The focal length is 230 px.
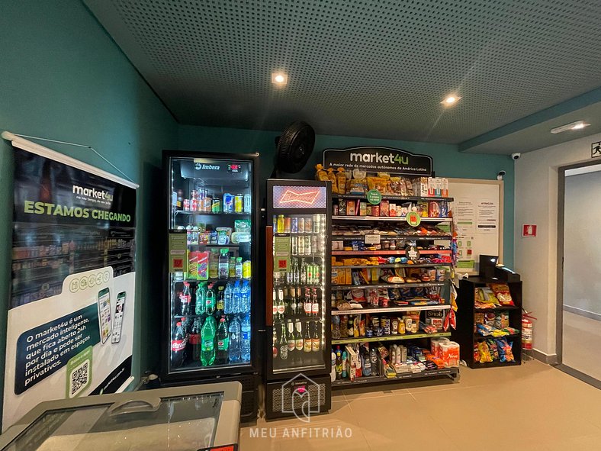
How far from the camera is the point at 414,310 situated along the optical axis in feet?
8.63

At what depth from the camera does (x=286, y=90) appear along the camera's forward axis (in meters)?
2.00

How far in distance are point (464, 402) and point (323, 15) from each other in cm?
338

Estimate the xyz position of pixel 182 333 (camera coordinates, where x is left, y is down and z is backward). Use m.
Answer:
(1.05, 0.97, -2.08)

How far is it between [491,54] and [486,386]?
312 cm

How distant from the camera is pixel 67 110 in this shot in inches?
44.3

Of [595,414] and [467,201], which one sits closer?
[595,414]

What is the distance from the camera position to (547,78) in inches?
71.5

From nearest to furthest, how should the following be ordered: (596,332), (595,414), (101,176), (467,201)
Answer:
(101,176)
(595,414)
(467,201)
(596,332)

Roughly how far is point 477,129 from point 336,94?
6.24 ft

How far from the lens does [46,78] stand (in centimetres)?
101

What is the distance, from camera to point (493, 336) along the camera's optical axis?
2934mm

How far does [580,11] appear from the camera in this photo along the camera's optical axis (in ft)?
4.12

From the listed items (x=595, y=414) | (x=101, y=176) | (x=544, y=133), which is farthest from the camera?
(x=544, y=133)

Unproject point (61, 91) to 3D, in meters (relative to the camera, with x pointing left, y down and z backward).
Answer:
(1.11, -0.62, -1.08)

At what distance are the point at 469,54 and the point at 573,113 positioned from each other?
1481 millimetres

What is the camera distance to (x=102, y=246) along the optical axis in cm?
131

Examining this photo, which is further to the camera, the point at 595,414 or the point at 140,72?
the point at 595,414

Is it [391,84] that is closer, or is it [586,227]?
[391,84]

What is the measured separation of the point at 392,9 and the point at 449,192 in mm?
2603

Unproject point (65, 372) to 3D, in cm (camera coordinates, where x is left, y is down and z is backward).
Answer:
(106, 67, -105)

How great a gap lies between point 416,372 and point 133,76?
12.3ft

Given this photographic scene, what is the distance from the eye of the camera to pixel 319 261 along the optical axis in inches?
97.2
